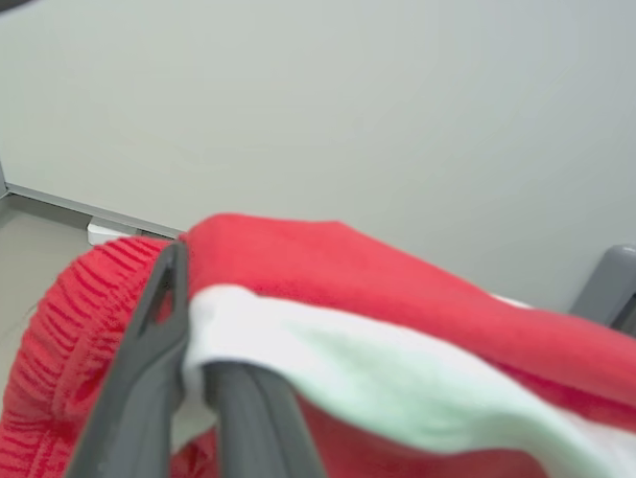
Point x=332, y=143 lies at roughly 667 mm from the camera.
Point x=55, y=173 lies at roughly 797 mm from the camera.
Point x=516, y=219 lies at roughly 678 mm from the camera.
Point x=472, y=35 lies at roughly 564 mm from the camera.
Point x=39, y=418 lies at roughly 100 mm from the camera.
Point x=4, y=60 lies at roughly 689 mm from the camera.
